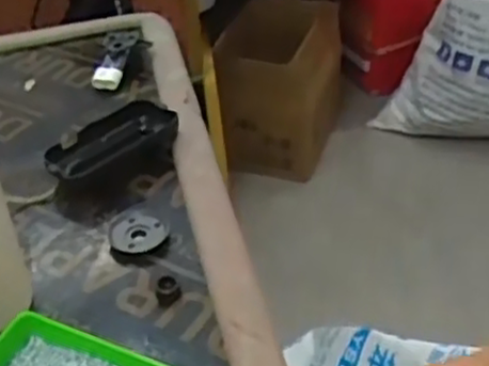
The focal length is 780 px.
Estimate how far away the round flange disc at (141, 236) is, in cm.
53.2
